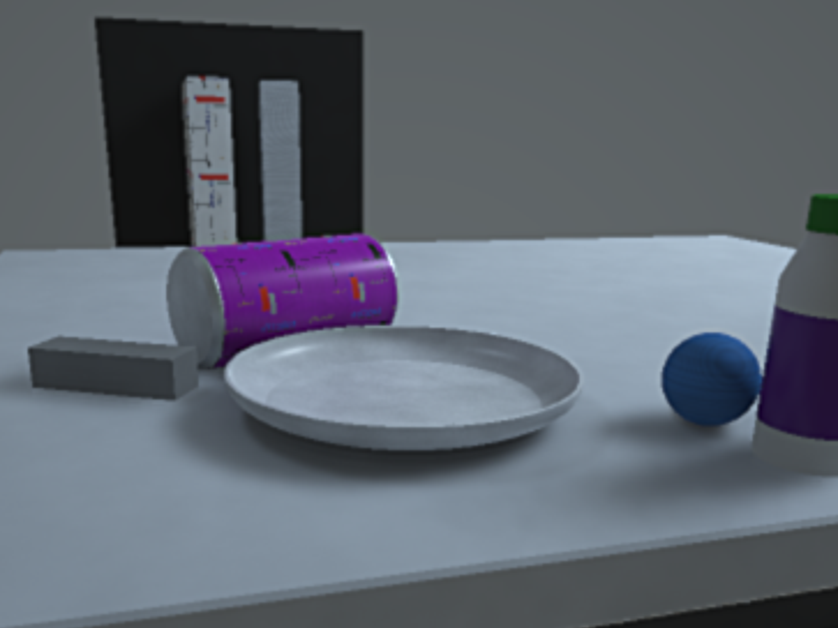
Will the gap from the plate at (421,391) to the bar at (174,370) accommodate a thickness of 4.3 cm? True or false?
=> false
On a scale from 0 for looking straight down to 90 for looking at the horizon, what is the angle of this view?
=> approximately 78 degrees
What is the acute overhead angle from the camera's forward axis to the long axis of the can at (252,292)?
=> approximately 50 degrees
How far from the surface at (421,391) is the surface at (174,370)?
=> approximately 12.0 cm
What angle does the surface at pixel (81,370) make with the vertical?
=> approximately 0 degrees
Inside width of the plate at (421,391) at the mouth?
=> approximately 16.4 cm
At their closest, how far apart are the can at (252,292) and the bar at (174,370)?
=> approximately 1.1 cm
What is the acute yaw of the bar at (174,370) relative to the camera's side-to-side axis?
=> approximately 12 degrees
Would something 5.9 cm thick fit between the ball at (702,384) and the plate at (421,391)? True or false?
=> false
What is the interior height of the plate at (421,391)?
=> approximately 1.6 cm
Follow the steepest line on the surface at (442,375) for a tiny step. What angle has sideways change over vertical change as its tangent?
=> approximately 90 degrees
